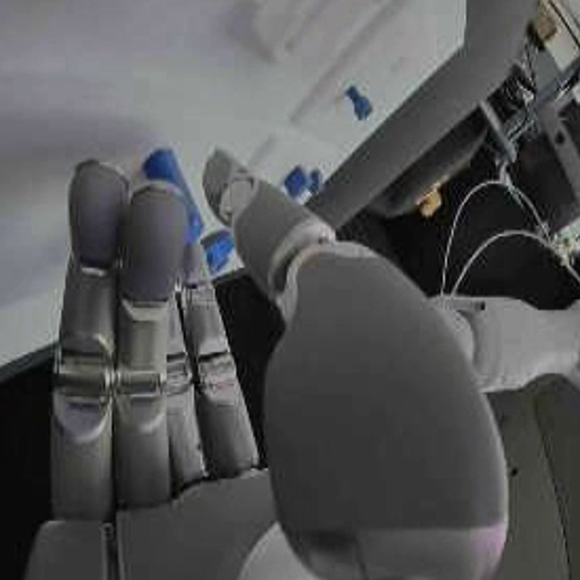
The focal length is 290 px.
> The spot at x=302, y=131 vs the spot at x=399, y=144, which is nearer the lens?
The spot at x=302, y=131 is closer to the camera.
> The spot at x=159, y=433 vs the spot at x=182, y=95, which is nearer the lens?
The spot at x=159, y=433 is closer to the camera.
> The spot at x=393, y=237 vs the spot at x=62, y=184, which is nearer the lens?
The spot at x=62, y=184 is closer to the camera.
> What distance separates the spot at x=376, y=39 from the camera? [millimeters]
It's roughly 155 mm from the lens.
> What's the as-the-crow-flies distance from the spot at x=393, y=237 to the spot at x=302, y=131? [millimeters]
Around 2928 mm.
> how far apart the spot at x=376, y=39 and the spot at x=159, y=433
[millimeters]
approx 209 mm
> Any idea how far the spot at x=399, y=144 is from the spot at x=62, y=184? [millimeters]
They're about 464 mm apart.
